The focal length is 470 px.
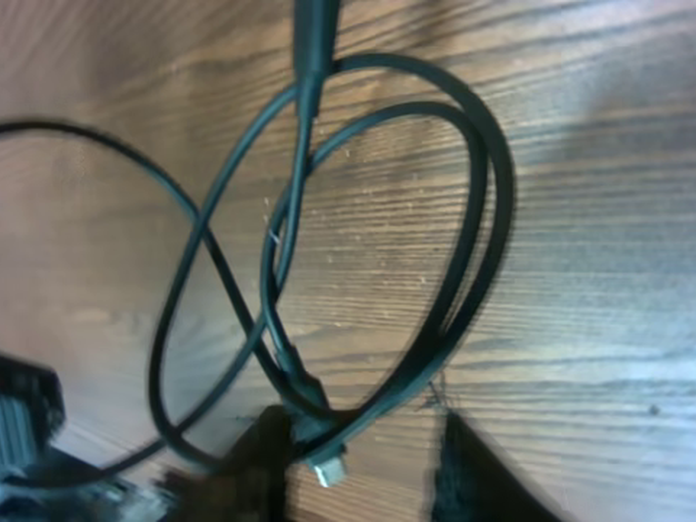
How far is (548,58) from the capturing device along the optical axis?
6.15 inches

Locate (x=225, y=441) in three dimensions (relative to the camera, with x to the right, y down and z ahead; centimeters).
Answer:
(-10.7, 16.0, 42.0)

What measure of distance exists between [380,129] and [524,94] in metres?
0.063

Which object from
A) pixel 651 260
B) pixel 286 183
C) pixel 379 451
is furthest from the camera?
pixel 379 451

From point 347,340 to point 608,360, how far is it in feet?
0.452

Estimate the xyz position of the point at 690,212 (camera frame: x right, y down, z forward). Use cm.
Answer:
(11.6, -1.6, 15.1)

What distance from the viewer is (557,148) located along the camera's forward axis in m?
0.167

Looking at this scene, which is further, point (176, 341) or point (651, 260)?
point (176, 341)

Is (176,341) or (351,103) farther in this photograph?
(176,341)

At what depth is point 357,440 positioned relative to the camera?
0.311 m

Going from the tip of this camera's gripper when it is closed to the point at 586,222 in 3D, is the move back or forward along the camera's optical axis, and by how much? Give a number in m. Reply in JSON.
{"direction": "forward", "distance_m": 0.077}

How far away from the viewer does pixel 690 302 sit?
0.162 meters

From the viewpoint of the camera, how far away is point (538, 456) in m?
0.230

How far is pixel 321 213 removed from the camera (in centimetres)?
24.4

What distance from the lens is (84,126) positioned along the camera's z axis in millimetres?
332

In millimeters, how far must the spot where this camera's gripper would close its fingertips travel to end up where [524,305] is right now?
129

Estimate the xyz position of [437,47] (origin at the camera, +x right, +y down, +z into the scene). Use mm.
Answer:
(34, -81, 176)

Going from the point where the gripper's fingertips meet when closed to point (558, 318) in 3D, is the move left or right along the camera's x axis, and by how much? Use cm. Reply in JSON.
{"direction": "right", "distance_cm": 8.5}

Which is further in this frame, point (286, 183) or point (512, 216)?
point (286, 183)

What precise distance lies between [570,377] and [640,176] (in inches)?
3.68

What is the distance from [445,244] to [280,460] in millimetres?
146

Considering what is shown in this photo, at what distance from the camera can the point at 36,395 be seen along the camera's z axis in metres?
0.102

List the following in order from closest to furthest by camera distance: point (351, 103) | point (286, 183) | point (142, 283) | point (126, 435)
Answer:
point (351, 103)
point (286, 183)
point (142, 283)
point (126, 435)

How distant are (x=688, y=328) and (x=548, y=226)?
0.204 feet

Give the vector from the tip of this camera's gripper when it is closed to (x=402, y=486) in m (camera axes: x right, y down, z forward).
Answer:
(0.031, 0.112, 0.209)

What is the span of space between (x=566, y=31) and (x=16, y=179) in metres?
0.460

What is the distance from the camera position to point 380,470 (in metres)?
0.310
